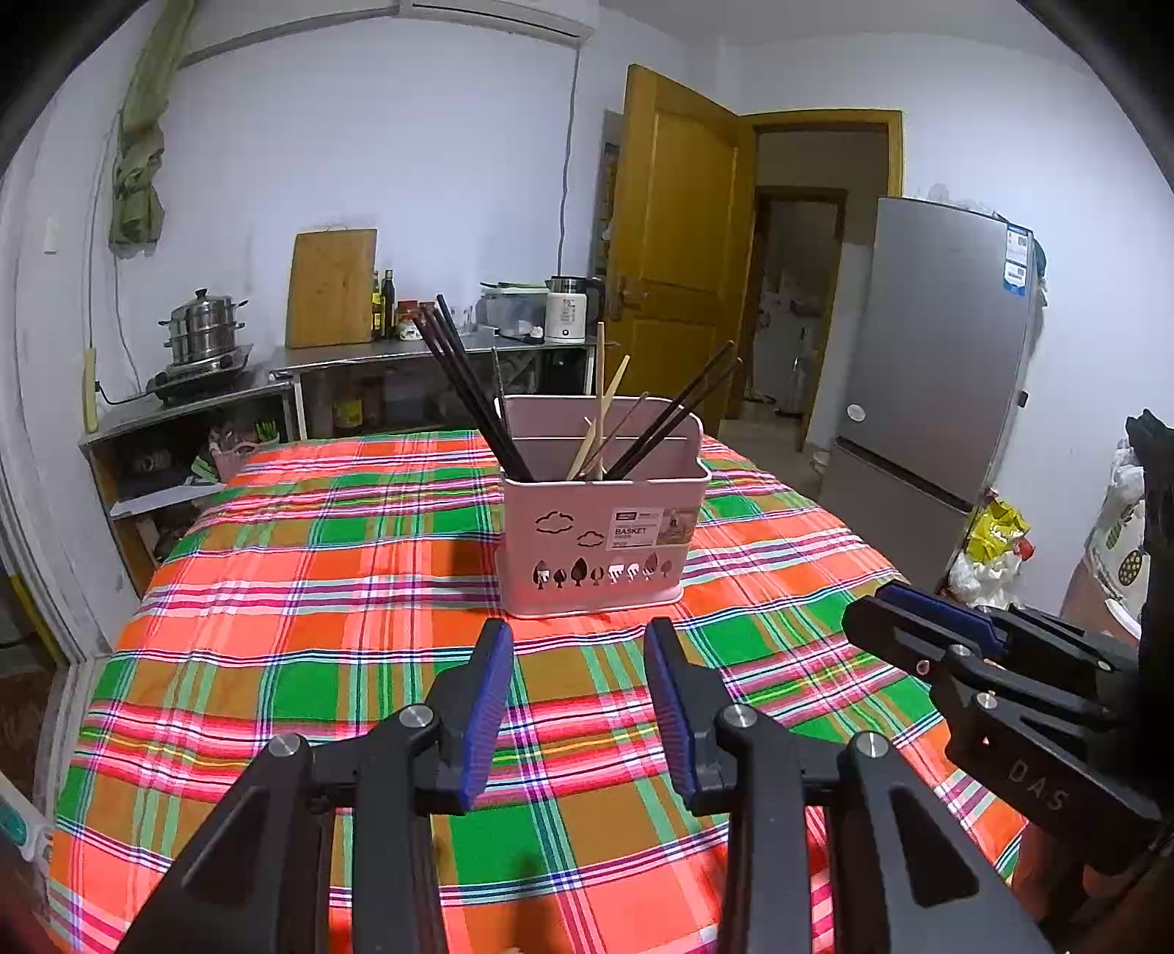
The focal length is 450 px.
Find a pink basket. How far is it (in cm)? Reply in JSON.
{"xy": [580, 544], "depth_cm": 31.2}
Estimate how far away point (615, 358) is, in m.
1.72
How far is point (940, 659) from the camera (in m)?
0.10
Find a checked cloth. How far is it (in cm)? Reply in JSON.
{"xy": [312, 607], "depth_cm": 29.4}
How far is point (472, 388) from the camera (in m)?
0.25
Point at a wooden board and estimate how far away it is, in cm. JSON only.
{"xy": [332, 273], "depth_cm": 125.5}
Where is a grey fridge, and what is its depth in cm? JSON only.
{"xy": [939, 359], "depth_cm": 84.7}
